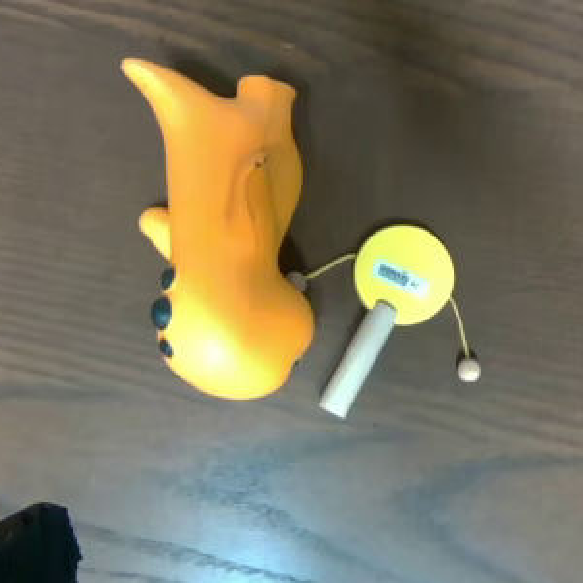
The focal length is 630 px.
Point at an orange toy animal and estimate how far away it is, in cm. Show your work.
Location: (230, 313)
Edge pixels: (209, 91), (238, 398)
Apparent size = √((238 − 209)² + (398 − 91)²) = 308 px
Physical size ≈ 13.1 cm
Distance = focal length × physical size ÷ apparent size = 630 × 13.1 ÷ 308 = 26.8 cm
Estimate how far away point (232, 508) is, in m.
0.31
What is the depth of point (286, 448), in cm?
31.4
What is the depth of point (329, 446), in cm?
31.5
